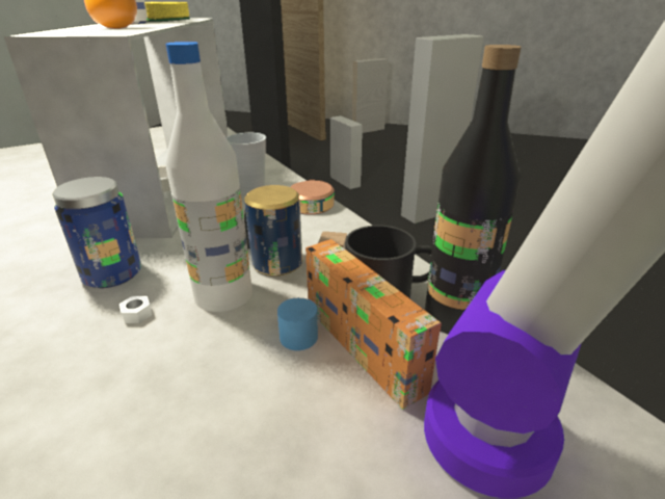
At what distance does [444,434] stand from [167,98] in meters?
0.985

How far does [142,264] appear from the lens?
2.091 feet

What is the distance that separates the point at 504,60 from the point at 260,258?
0.376m

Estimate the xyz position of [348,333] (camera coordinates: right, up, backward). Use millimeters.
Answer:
(17, -90, -464)

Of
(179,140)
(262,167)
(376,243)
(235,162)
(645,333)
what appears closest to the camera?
(179,140)

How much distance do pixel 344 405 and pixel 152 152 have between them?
1.500 ft

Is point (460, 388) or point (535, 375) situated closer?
point (535, 375)

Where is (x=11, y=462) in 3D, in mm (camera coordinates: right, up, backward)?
(-273, -181, -368)

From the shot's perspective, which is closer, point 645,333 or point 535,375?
point 535,375

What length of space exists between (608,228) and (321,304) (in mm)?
327

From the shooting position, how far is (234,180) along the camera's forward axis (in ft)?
1.578

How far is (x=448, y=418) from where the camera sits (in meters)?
0.362

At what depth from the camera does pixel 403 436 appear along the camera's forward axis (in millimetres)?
387

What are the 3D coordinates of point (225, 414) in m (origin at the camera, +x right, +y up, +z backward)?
(-0.101, -0.156, -0.409)

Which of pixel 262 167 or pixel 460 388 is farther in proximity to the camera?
pixel 262 167

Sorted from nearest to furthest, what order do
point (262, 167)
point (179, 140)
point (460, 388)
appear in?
point (460, 388) → point (179, 140) → point (262, 167)

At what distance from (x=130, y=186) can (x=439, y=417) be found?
55.1cm

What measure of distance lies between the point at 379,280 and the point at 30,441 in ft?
1.150

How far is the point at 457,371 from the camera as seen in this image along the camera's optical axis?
31.0cm

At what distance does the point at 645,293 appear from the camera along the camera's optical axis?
1709mm

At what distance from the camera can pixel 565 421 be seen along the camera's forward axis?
40.0cm

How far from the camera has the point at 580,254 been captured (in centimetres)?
24.0

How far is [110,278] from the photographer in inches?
22.66
